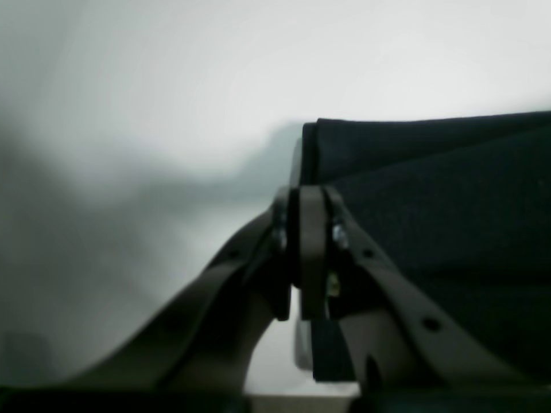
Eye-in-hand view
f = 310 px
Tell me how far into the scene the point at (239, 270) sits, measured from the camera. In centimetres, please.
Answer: 7.9
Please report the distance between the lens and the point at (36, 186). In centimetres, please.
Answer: 29.4
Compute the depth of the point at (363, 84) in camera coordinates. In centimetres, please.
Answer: 21.0
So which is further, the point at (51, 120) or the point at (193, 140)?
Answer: point at (51, 120)
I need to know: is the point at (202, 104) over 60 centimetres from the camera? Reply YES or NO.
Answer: NO
